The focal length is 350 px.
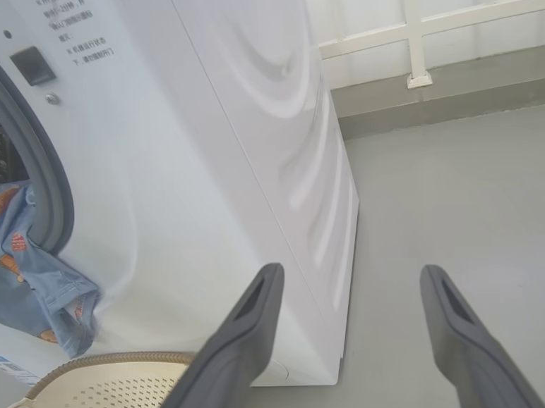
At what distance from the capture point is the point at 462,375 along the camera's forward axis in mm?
65

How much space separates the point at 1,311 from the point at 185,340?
0.206m

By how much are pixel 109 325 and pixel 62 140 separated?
0.245 m

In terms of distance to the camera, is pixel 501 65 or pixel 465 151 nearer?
pixel 465 151

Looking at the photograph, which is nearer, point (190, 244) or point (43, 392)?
point (190, 244)

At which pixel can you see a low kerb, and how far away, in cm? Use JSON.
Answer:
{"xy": [539, 74], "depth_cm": 87.4}

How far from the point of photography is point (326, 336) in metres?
0.437

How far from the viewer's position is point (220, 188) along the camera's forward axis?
0.280 meters

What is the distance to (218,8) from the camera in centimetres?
31.0

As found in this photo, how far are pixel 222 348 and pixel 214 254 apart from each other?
24.9 centimetres

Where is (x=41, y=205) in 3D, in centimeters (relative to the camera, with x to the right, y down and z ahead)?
(-21.1, 0.3, 36.6)

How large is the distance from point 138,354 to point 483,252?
561 millimetres

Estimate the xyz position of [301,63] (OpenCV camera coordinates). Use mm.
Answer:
(41, -195, 509)

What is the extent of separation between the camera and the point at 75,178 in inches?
13.32

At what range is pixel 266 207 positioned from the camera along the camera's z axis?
33.9 cm

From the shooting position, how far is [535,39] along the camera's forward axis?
100.6 centimetres

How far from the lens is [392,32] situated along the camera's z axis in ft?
3.420
